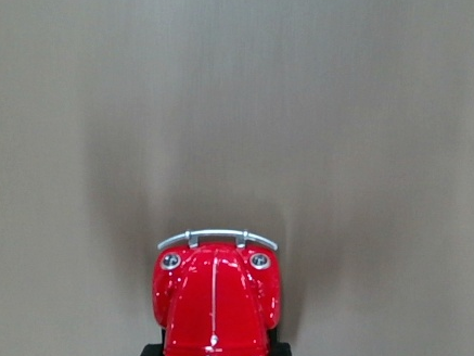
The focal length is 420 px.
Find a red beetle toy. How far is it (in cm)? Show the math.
Pixel: (217, 287)
Opposite edges: (164, 346), (268, 346)
Size in the image = 268 − 164 = 104 px
Physical size ≈ 3.3 cm
Distance = focal length × physical size ÷ size in the image = 420 × 3.3 ÷ 104 = 13.3 cm
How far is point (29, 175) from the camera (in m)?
0.157
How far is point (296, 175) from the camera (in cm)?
15.5
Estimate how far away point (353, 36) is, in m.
0.148
